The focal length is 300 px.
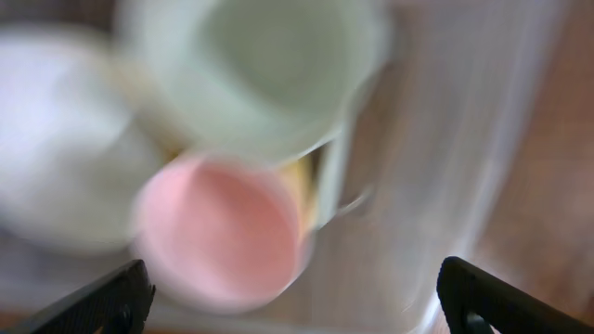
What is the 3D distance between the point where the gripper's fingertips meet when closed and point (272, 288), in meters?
0.05

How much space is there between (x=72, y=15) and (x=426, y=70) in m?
0.24

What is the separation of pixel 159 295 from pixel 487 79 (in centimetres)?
34.3

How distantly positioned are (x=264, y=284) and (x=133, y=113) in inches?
5.51

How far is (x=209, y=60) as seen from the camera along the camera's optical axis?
0.20 meters

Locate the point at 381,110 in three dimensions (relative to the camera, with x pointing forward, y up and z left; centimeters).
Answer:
(20.8, 3.9, -5.8)

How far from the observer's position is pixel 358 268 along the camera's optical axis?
0.27m

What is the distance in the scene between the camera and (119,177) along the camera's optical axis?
0.681 ft

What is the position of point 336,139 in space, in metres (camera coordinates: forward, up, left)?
(0.218, 0.020, -0.027)

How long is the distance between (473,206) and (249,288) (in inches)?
7.24

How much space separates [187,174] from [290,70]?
4.31 inches

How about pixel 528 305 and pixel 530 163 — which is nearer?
pixel 528 305

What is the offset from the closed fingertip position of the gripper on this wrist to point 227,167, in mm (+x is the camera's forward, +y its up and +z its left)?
(26, 34, 27)

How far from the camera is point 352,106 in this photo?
0.21m

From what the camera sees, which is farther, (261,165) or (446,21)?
(446,21)

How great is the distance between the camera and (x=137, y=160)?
0.685 ft

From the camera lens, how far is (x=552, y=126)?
202mm

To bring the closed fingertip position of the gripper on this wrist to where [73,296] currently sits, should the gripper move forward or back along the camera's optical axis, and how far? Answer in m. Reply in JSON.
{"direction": "back", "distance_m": 0.025}

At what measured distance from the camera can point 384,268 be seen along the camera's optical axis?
26.3 centimetres

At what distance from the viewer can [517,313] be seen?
63 mm

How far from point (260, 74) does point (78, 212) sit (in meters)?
0.15

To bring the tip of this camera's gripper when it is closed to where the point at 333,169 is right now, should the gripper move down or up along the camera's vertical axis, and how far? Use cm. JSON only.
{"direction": "up", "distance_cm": 3.3}

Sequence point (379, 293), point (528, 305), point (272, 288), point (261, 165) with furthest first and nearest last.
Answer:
point (379, 293) → point (272, 288) → point (261, 165) → point (528, 305)

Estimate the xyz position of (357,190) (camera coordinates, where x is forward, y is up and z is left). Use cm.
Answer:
(23.5, -1.8, -4.6)

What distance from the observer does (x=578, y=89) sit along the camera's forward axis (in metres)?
0.19

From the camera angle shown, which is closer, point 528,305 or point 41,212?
point 528,305

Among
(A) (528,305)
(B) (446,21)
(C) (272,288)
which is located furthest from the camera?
(B) (446,21)
